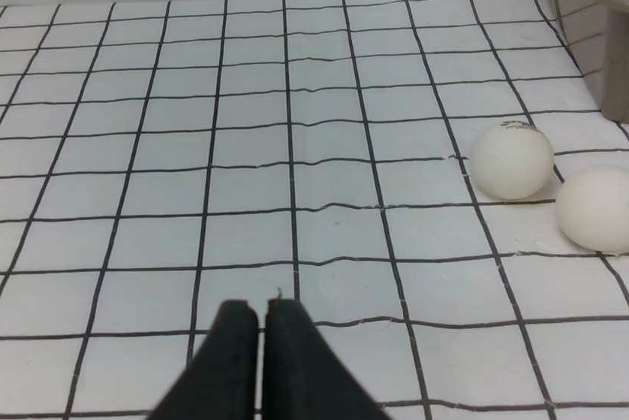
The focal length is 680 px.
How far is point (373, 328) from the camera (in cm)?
29.4
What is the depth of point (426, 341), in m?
0.287
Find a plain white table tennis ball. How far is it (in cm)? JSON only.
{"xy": [605, 204], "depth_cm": 30.2}
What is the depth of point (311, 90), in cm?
44.5
